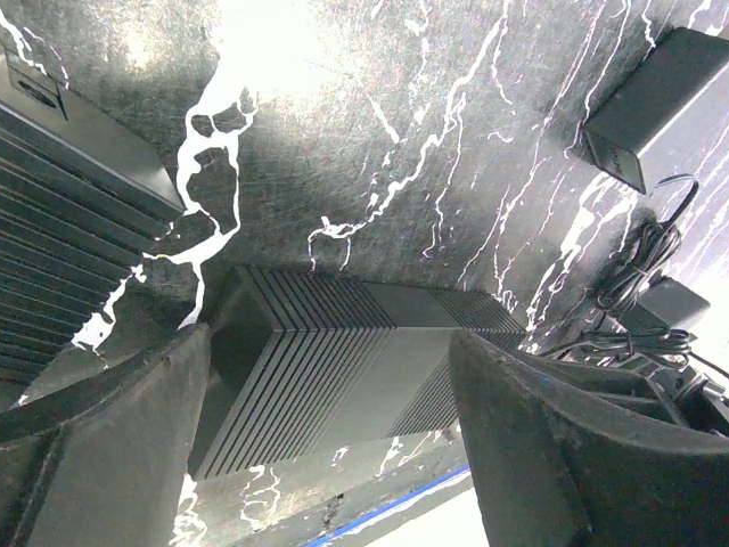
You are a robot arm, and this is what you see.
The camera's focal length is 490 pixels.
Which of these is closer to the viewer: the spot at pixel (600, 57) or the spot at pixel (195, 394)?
spot at pixel (195, 394)
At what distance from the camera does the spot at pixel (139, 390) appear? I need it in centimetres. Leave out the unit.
9
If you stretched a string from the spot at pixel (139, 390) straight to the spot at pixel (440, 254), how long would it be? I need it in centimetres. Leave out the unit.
13
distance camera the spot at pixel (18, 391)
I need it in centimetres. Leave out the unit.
10
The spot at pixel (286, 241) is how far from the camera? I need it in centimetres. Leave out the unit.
15
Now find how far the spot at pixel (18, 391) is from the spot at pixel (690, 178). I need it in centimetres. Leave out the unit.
33
